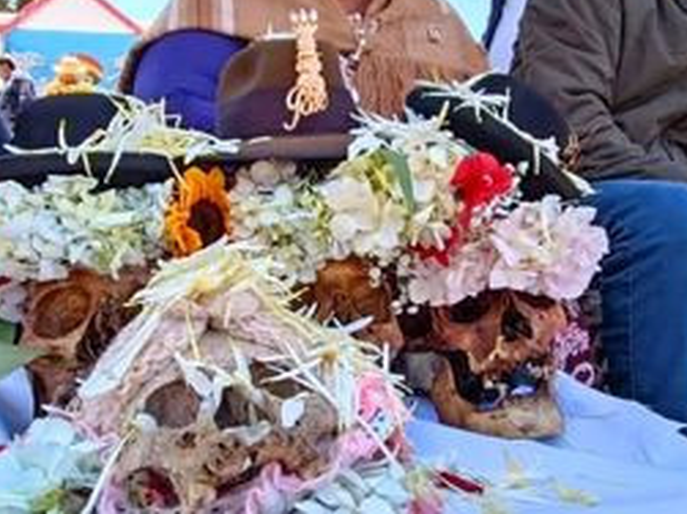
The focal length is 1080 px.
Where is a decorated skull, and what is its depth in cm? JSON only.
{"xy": [223, 392], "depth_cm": 66.6}
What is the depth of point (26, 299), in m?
0.911
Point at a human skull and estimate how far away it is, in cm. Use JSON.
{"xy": [217, 433], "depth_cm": 65.1}
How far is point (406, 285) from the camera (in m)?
0.937
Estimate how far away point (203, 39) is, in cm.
124.6
